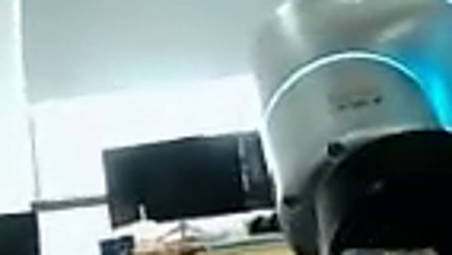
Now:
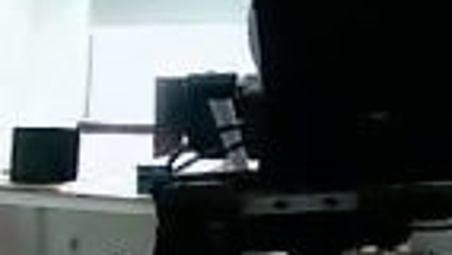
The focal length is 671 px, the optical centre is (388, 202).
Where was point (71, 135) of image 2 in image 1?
[28, 218]
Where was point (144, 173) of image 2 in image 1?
[107, 247]
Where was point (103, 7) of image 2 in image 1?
[39, 85]
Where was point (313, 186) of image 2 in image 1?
out of view
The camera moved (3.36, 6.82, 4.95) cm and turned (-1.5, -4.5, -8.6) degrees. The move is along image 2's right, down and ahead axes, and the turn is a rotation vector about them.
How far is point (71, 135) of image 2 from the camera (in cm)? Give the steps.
In image 1: (28, 218)
Lens distortion: too large to triangulate
Depth by eye ≈ 248.9 cm
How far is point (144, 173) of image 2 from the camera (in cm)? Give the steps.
In image 1: (107, 247)
Lens distortion: too large to triangulate
Depth by eye ≈ 238.7 cm
